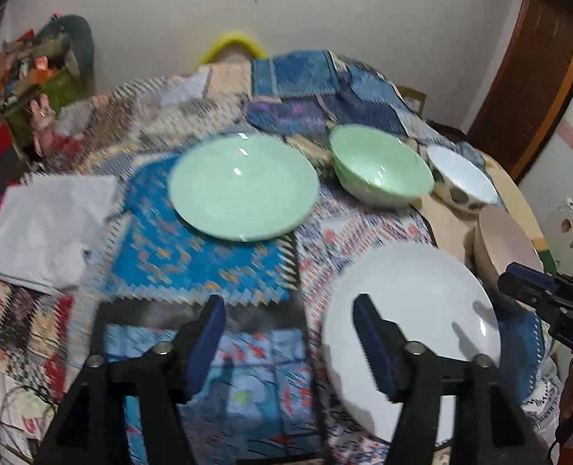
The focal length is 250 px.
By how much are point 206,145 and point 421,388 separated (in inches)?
13.99

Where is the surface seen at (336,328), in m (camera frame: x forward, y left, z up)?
(0.176, -0.037, -0.073)

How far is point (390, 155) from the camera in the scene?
33.4 centimetres

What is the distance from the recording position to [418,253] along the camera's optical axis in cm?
22.9

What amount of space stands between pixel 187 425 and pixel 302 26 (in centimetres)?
168.9

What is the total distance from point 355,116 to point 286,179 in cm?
28.6

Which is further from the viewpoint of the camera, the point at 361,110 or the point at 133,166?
the point at 361,110

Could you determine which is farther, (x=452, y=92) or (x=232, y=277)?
(x=452, y=92)

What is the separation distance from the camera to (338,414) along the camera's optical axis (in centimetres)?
15.4

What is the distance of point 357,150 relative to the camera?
0.33 metres

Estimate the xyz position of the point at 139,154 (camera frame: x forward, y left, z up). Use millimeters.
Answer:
(441, 312, 166)

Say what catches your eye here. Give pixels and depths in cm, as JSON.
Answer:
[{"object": "patchwork tablecloth", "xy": [209, 266], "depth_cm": 23.3}, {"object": "green plate", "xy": [243, 185], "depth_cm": 30.9}, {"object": "green bowl", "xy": [382, 165], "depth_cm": 34.0}]

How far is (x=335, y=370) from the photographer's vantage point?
155 millimetres

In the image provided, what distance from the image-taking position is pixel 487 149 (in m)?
1.60

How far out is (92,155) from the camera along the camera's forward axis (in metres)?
0.51

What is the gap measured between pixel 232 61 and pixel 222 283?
1499 mm

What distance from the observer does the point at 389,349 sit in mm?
70

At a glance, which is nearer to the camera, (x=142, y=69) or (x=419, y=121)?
(x=419, y=121)
